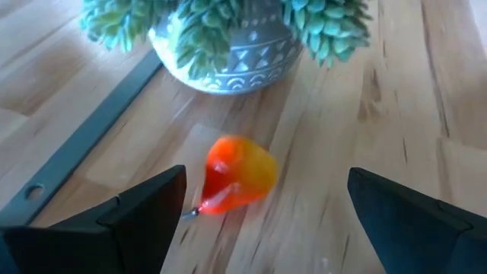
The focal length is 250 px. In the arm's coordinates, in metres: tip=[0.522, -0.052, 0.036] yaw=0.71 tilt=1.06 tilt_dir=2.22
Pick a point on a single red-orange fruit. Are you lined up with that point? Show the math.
Single red-orange fruit: at (237, 183)
Going straight down, the gripper lands at: (267, 181)
Offset right in the image ≈ -0.014 m
Offset up in the image ≈ -0.009 m
Image right, in the arm's axes = (cos(yaw), sin(yaw)) = (cos(0.71), sin(0.71)) = (0.758, 0.652)
Image up, in the arm's axes = (-sin(yaw), cos(yaw)) = (-0.652, 0.758)
Move = offset right * image right + offset up * image up = -0.014 * (0.758, 0.652) + (-0.009) * (-0.652, 0.758) = (-0.005, -0.016) m
Target = tip + move = (0.522, -0.052) + (-0.005, -0.016) = (0.517, -0.068) m
Distance to move = sqrt((-0.005)^2 + (-0.016)^2) = 0.017 m
Lined up (within 0.02 m)? 0.017 < 0.02, so yes
